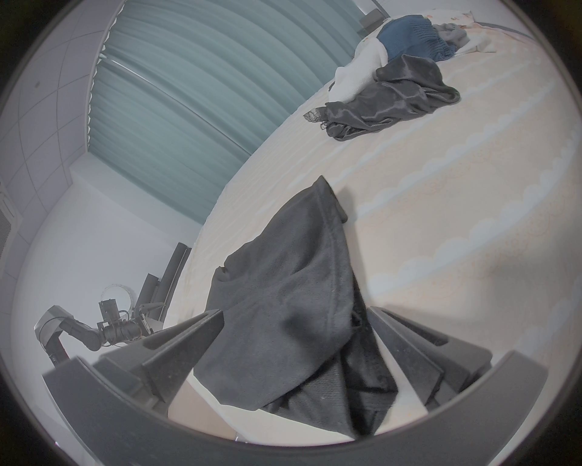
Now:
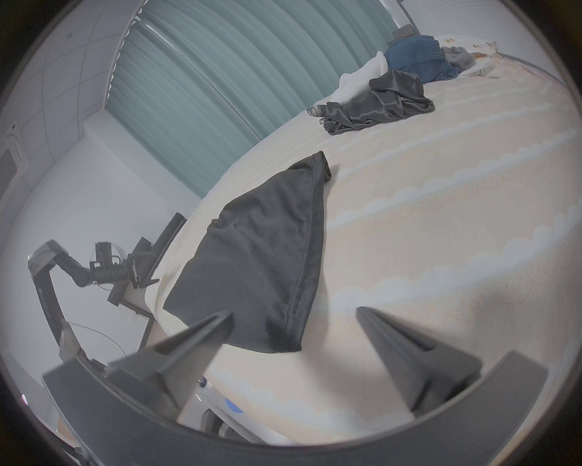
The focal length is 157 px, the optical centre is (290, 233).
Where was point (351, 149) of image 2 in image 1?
[379, 158]
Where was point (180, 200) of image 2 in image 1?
[180, 230]
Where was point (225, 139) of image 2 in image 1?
[214, 161]
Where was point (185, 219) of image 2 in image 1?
[188, 248]
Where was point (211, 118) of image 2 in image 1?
[196, 143]
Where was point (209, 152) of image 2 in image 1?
[200, 177]
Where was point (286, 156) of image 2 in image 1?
[288, 173]
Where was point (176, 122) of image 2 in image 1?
[162, 153]
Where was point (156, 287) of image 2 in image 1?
hidden
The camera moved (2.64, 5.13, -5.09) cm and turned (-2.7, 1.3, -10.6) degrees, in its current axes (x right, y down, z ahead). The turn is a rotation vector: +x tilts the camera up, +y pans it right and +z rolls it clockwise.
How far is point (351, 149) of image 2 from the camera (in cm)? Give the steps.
Match in image 1: (379, 158)
Lens distortion: too large to triangulate
Depth by eye ≈ 21.0 cm
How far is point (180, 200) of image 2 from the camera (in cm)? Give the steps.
Match in image 1: (180, 230)
Lens distortion: too large to triangulate
Depth by eye ≈ 218.9 cm
